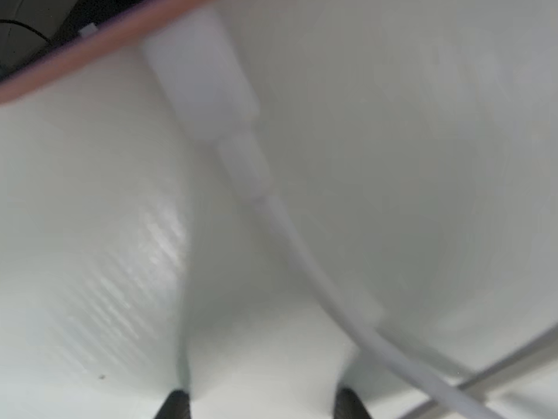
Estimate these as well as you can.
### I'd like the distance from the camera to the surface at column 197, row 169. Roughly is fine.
Around 0.06m

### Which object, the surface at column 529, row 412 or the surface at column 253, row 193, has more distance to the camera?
The surface at column 529, row 412

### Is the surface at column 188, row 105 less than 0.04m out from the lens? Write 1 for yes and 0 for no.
0

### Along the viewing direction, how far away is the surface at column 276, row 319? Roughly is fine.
Around 0.08m

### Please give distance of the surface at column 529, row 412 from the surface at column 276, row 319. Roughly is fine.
Around 0.06m

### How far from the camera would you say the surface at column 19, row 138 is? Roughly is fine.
Around 0.06m

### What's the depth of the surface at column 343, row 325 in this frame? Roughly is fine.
Around 0.08m

